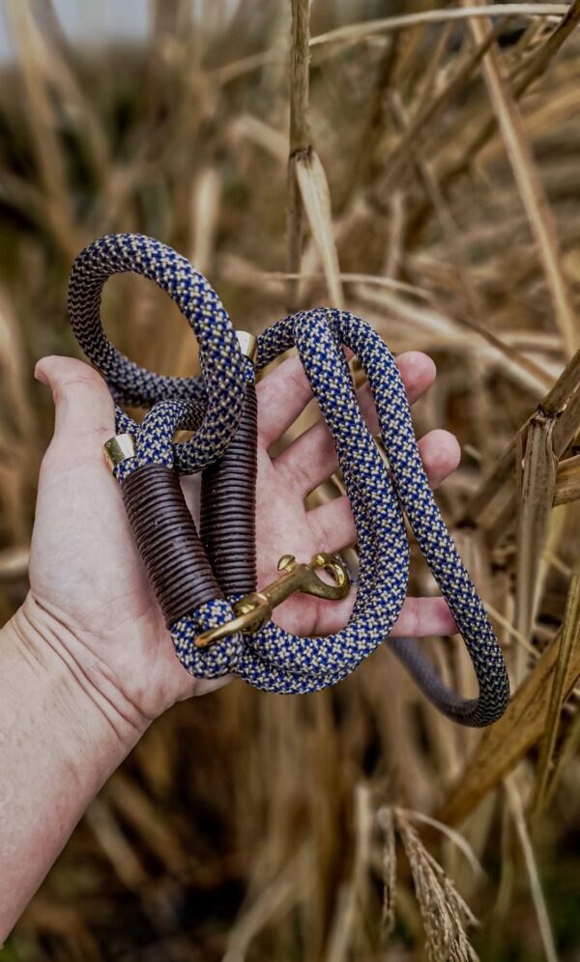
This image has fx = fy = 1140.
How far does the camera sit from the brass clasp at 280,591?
424 mm
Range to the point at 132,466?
435 mm
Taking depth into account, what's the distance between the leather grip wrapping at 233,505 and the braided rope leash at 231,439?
26 mm
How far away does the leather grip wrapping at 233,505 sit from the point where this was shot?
444 mm
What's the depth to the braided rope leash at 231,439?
439 mm
